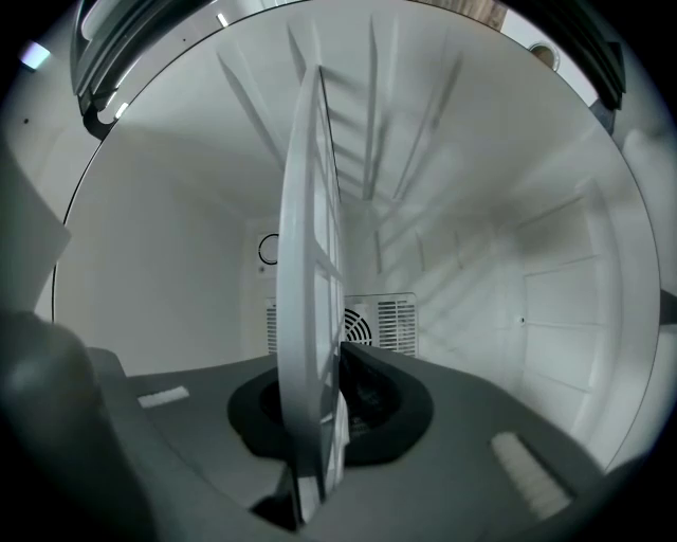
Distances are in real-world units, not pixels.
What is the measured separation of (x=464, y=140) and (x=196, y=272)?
0.292m

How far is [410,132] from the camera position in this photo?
10.1 centimetres

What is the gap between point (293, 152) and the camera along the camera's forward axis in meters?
0.060

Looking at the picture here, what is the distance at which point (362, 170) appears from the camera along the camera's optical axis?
0.149 meters

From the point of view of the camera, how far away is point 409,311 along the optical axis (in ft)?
0.643

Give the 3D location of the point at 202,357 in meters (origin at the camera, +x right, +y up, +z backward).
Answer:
(-0.147, -0.099, -0.131)

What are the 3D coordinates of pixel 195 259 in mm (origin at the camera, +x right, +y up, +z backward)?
(-150, 8, -138)

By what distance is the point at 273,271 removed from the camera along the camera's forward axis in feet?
0.695

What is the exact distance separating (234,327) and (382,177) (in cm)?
26.0

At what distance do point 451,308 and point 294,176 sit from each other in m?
0.241

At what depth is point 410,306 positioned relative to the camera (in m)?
0.197

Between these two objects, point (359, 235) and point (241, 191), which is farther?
point (359, 235)

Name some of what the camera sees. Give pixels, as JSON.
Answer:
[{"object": "white grid shelf", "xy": [308, 266]}]

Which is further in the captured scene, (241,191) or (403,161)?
(241,191)

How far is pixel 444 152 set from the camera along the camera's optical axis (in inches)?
4.55

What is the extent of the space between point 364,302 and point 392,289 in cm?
4.1

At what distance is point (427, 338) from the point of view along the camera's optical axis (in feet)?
0.621

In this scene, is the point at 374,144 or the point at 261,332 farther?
the point at 261,332
